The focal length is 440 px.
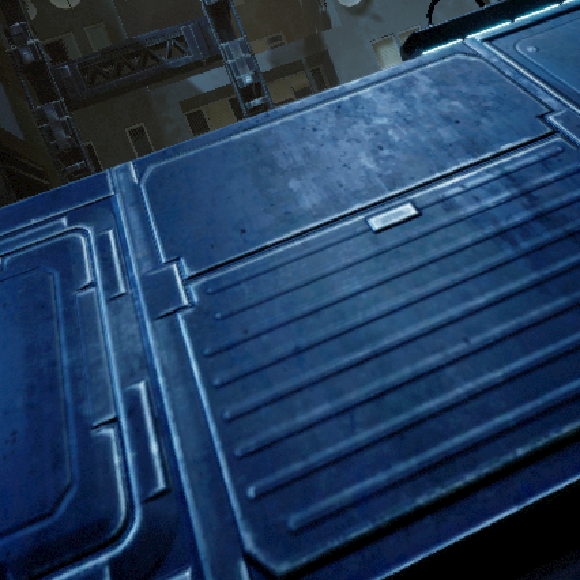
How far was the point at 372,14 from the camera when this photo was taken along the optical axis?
12576 millimetres

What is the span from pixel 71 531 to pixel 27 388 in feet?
0.81

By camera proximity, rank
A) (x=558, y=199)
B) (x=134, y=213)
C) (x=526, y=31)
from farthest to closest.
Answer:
1. (x=526, y=31)
2. (x=134, y=213)
3. (x=558, y=199)

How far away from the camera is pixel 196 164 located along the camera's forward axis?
0.98 meters

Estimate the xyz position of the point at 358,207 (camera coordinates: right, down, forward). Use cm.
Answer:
(14, -17, 86)

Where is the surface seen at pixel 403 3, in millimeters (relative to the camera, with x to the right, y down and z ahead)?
(3440, -8703, 12684)

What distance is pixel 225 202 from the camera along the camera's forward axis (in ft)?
2.98

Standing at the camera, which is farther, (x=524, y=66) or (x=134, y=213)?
(x=524, y=66)

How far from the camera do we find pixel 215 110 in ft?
42.9

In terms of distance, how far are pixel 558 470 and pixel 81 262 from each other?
87cm

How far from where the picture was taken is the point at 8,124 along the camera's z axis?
9.11 meters

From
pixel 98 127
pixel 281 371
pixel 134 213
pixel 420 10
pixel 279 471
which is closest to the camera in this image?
pixel 279 471

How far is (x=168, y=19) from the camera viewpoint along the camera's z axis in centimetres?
1320

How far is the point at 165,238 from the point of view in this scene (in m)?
0.88

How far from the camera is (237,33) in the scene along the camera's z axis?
1639cm

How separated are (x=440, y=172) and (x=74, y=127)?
35.6ft

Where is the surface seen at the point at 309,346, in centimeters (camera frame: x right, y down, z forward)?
(3, 9, 72)

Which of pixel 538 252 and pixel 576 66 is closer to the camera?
pixel 538 252

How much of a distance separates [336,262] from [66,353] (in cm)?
51

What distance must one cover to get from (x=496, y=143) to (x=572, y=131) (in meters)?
0.16

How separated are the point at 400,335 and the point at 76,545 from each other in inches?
21.7

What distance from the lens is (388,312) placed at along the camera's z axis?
0.74 meters

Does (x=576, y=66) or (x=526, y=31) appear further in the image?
(x=526, y=31)
